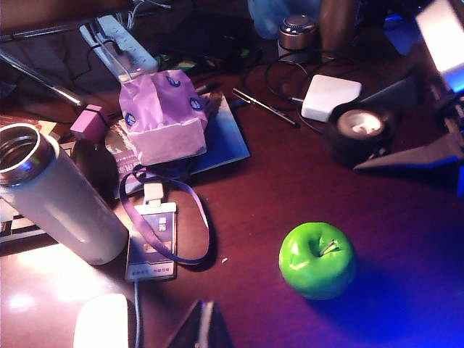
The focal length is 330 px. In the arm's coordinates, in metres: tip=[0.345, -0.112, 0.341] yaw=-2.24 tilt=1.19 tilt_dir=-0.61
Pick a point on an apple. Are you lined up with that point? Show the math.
Apple: pixel (316, 255)
Spot straight below the gripper: below the picture
Offset right in the picture: about 0.057 m
Offset up in the picture: about 0.119 m
Picture right, in the arm's axes = (cos(yaw), sin(yaw)) = (cos(-2.24), sin(-2.24)) = (-0.620, -0.784)
Picture up, in the arm's axes = (-sin(yaw), cos(yaw)) = (0.784, -0.620)
Move = offset right * picture right + offset up * picture up = 0.057 * (-0.620, -0.784) + 0.119 * (0.784, -0.620) = (0.058, -0.118) m
Target = tip + move = (0.345, -0.112) + (0.058, -0.118) = (0.403, -0.230) m
Distance to move = sqrt(0.058^2 + (-0.118)^2) = 0.131 m
Lined up (within 0.02 m)? 0.131 >= 0.02, so no
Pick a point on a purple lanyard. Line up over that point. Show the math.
Purple lanyard: pixel (139, 172)
Spot straight below the gripper: below the picture
Offset right in the picture: about -0.175 m
Offset up in the picture: about 0.272 m
Picture right, in the arm's axes = (cos(yaw), sin(yaw)) = (cos(-2.24), sin(-2.24)) = (-0.620, -0.784)
Picture up, in the arm's axes = (-sin(yaw), cos(yaw)) = (0.784, -0.620)
Move = offset right * picture right + offset up * picture up = -0.175 * (-0.620, -0.784) + 0.272 * (0.784, -0.620) = (0.322, -0.031) m
Target = tip + move = (0.345, -0.112) + (0.322, -0.031) = (0.667, -0.143) m
Distance to move = sqrt(0.322^2 + (-0.031)^2) = 0.323 m
Already lined up (within 0.02 m)? 0.323 >= 0.02, so no
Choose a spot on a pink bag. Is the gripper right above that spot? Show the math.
Pink bag: pixel (162, 105)
Spot straight below the gripper: below the picture
Offset right in the picture: about -0.125 m
Offset up in the picture: about 0.322 m
Picture right, in the arm's axes = (cos(yaw), sin(yaw)) = (cos(-2.24), sin(-2.24)) = (-0.620, -0.784)
Picture up, in the arm's axes = (-sin(yaw), cos(yaw)) = (0.784, -0.620)
Move = offset right * picture right + offset up * picture up = -0.125 * (-0.620, -0.784) + 0.322 * (0.784, -0.620) = (0.330, -0.102) m
Target = tip + move = (0.345, -0.112) + (0.330, -0.102) = (0.675, -0.214) m
Distance to move = sqrt(0.330^2 + (-0.102)^2) = 0.345 m
Lined up (within 0.02 m)? 0.345 >= 0.02, so no
